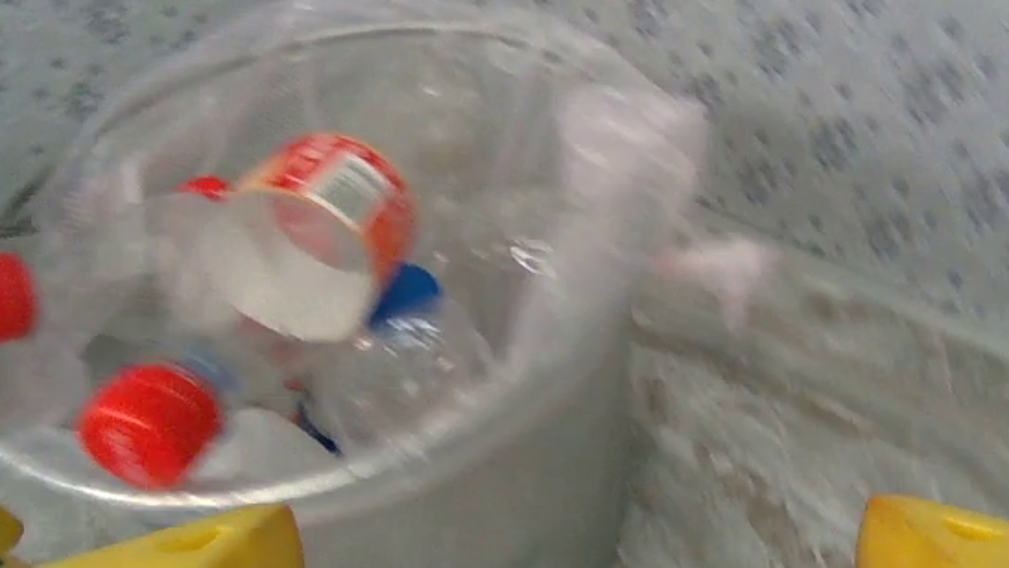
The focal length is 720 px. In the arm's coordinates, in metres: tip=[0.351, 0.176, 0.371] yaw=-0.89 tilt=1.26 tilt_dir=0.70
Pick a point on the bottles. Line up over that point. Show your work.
Bottles: pixel (321, 214)
Where the gripper would land: below the picture
Error right in the picture ≈ -0.087 m
Error up in the picture ≈ 0.140 m
Picture right, in the arm's axes = (cos(yaw), sin(yaw)) = (cos(-0.89), sin(-0.89)) = (0.629, -0.777)
Picture up, in the arm's axes = (-sin(yaw), cos(yaw)) = (0.777, 0.629)
Move = error right · picture right + error up · picture up = -0.087 · (0.629, -0.777) + 0.140 · (0.777, 0.629) = (0.054, 0.156) m
Target = tip + move = (0.351, 0.176) + (0.054, 0.156) = (0.405, 0.332) m
Length of the move = √(0.054² + 0.156²) = 0.165 m
Already lined up (within 0.02 m)? 0.165 ≥ 0.02, so no
